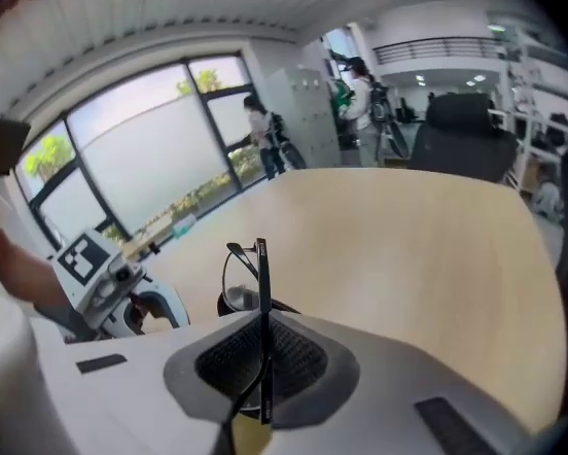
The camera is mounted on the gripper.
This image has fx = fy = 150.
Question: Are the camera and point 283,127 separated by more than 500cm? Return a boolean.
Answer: false

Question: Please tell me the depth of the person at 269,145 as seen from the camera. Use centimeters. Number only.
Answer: 210

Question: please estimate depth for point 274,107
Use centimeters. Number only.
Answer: 204

